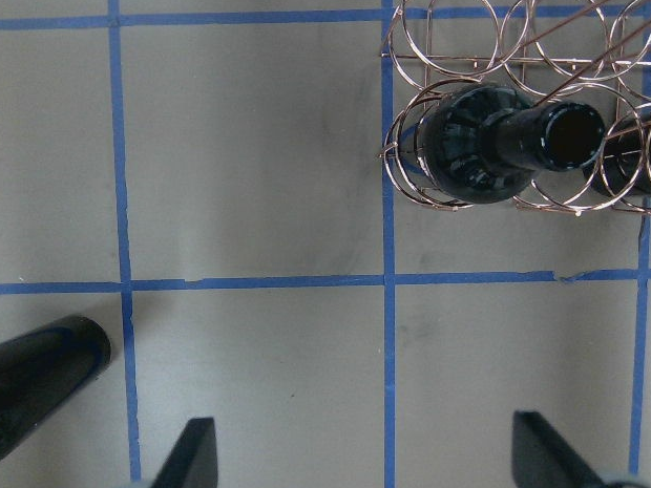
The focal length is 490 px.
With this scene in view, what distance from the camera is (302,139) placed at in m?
0.439

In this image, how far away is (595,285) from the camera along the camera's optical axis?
45.2 cm

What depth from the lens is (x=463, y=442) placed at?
465mm

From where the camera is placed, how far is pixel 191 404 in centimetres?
46.2

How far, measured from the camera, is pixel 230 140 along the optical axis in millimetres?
439

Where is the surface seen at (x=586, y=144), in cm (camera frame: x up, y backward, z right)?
(4.0, -19.5, 10.6)

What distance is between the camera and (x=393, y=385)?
46.0cm

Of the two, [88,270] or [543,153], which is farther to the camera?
[88,270]

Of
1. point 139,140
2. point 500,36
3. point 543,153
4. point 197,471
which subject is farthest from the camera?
point 139,140

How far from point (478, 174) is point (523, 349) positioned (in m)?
0.251

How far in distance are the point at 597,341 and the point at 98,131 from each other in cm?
50.2

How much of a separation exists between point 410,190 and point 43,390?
0.330 m

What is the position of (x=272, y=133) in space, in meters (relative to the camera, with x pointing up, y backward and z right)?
(0.100, -0.439, -0.048)

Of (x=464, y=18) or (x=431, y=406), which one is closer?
(x=464, y=18)

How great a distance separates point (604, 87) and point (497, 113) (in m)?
0.233

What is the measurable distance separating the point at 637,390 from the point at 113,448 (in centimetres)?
50.5

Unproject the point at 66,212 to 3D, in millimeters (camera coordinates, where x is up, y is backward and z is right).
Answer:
(29, -445, -237)

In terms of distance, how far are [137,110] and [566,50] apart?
0.389 meters

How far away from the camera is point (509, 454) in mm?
466

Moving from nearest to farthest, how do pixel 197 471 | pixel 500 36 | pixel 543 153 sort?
pixel 197 471
pixel 543 153
pixel 500 36

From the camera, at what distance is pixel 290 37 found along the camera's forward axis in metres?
0.431

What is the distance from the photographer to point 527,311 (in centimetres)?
45.4

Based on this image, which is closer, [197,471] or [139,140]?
[197,471]
